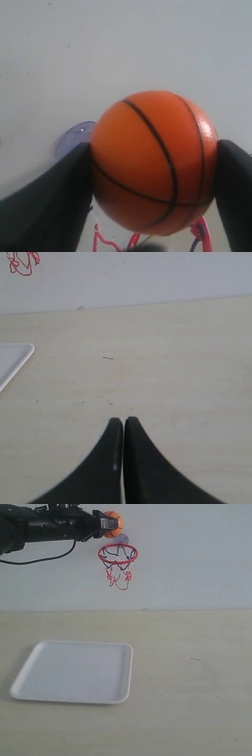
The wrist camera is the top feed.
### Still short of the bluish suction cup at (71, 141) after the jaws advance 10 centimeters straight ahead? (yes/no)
no

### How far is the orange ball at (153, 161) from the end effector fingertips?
18 millimeters

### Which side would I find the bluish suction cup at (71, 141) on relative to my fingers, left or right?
left

